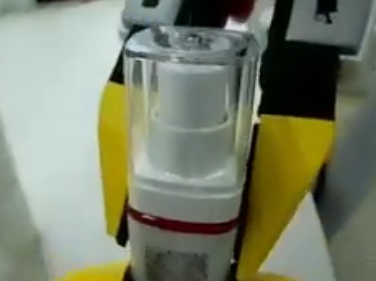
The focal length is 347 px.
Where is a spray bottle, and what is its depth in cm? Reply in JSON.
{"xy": [178, 212], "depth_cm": 8.0}
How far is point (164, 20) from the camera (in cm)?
11.3
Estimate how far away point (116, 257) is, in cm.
19.7
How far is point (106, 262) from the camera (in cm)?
19.3
